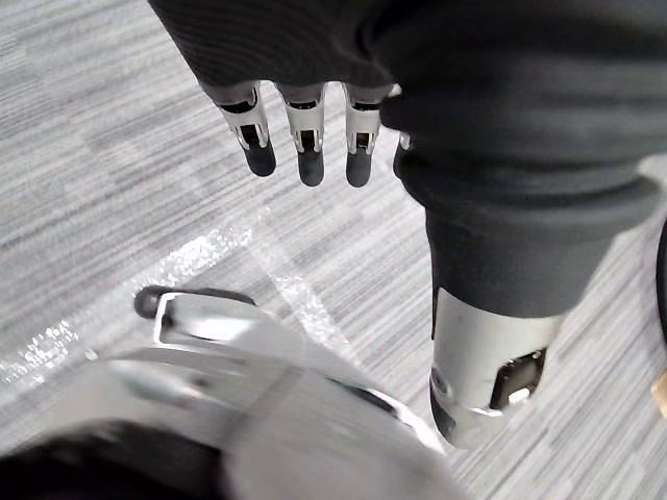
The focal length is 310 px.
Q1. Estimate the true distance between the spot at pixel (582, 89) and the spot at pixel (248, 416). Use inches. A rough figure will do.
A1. approx. 10 inches

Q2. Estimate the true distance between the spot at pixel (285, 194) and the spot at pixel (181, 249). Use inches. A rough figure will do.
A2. approx. 8 inches

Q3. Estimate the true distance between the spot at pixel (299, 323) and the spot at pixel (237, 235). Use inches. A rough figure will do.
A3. approx. 8 inches

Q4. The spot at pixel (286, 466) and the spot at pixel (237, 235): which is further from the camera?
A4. the spot at pixel (237, 235)

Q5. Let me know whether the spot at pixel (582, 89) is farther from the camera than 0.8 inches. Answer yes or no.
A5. yes

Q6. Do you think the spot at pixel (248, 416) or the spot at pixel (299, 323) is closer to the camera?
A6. the spot at pixel (248, 416)

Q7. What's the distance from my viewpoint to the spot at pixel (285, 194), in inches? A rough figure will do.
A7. approx. 23 inches

